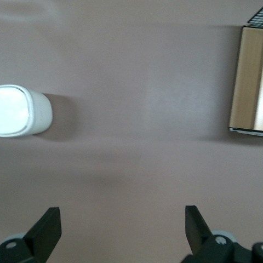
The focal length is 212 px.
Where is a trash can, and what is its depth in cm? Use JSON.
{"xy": [14, 110], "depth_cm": 51.6}
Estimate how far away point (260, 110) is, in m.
0.456
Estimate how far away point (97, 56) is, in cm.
62.6
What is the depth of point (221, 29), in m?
0.602
